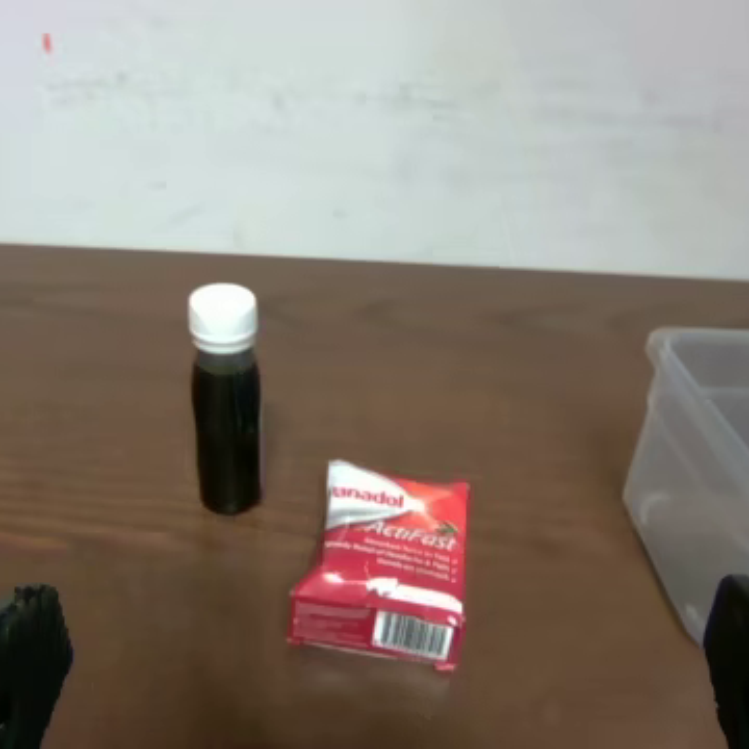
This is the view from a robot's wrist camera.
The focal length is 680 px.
What's the straight-line gap from fingertip to the red Panadol packet?
I'd put it at 18.0 cm.

What's the straight-line gap from fingertip to the white cap?
I'd put it at 21.2 cm.

